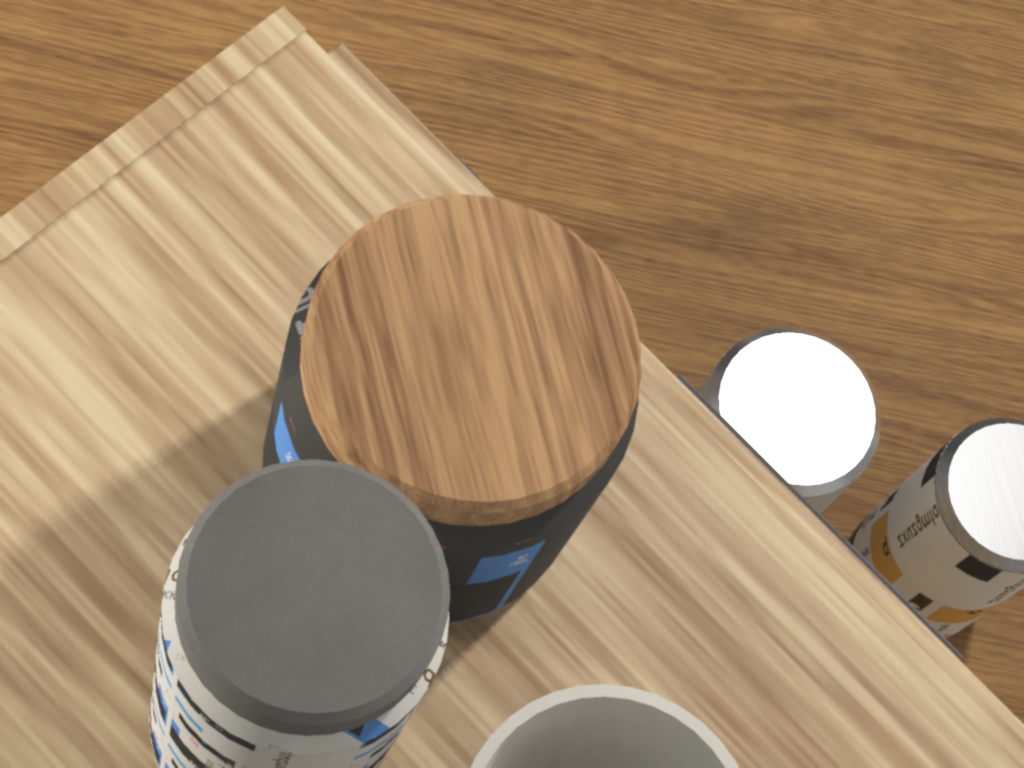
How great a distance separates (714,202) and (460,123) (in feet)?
0.42

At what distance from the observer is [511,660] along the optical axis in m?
0.60

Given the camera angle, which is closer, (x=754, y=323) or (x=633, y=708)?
(x=633, y=708)

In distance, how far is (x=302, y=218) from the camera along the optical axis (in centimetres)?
63.5

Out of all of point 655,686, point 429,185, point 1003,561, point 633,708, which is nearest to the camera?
point 633,708

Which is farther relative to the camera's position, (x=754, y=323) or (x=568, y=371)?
(x=754, y=323)

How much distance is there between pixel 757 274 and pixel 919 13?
0.580 ft

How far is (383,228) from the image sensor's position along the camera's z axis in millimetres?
528

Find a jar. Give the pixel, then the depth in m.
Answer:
(298, 623), 0.450 m

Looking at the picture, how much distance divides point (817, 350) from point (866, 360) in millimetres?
133

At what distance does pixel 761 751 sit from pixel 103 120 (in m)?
0.53

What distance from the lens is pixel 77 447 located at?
599 mm

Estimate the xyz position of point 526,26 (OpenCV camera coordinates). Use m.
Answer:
(0.007, -0.174, 1.061)

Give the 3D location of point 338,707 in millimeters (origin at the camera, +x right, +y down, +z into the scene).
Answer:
(-35, 66, 445)

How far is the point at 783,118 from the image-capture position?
1.07 metres

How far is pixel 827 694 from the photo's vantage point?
612mm

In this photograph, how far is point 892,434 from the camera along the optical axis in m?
1.02

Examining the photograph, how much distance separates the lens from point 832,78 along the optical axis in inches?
42.56
